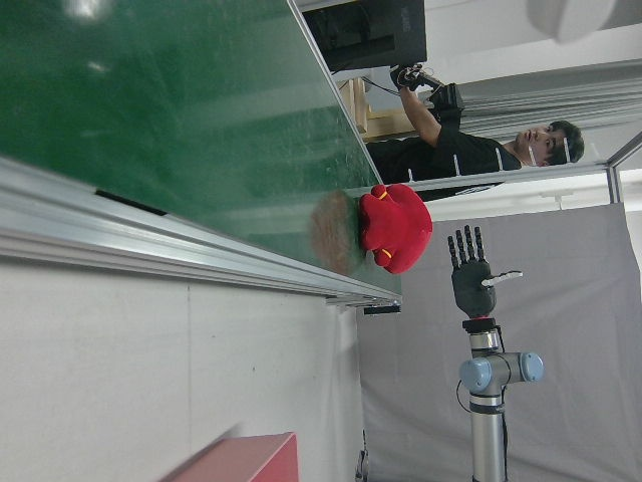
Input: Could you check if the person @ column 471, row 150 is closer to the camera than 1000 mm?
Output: no
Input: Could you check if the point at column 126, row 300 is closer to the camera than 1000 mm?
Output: yes
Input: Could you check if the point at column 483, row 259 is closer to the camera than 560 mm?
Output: no
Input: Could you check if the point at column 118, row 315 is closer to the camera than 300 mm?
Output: no
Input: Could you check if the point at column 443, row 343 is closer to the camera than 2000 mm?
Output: yes
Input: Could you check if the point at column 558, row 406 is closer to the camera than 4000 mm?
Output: yes
